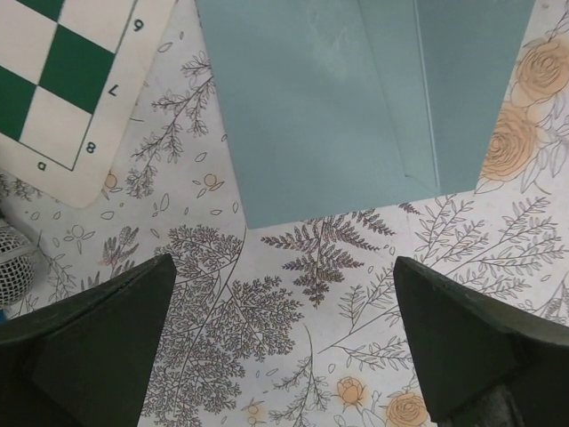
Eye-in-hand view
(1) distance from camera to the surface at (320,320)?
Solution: 23.7 cm.
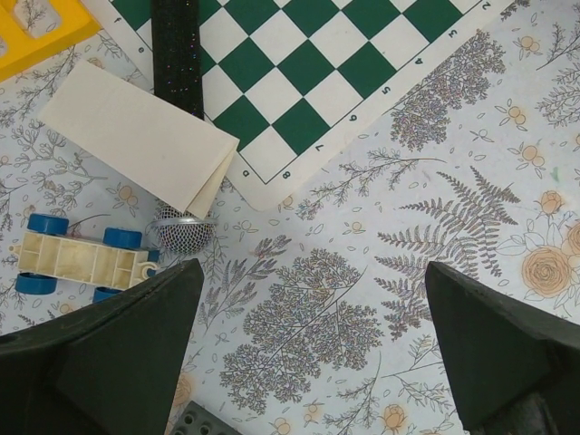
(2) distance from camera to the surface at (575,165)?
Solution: 30.5 cm.
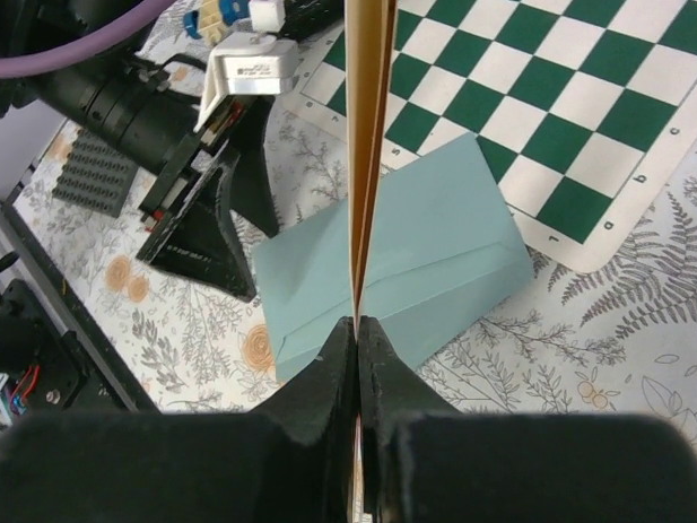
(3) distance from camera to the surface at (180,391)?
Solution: 44.9 cm.
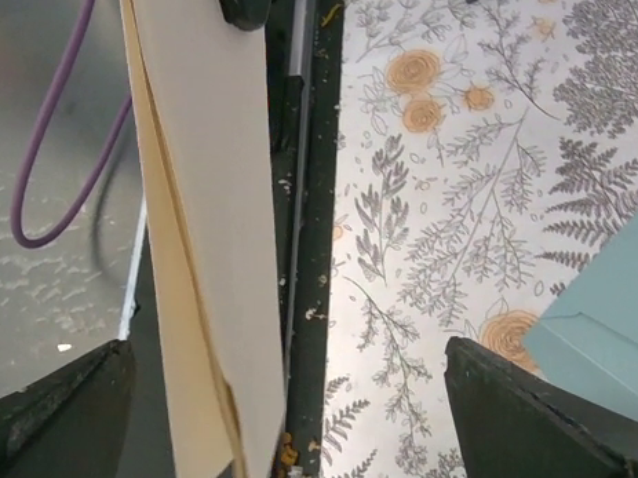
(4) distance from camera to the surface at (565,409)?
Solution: 9.7 cm.
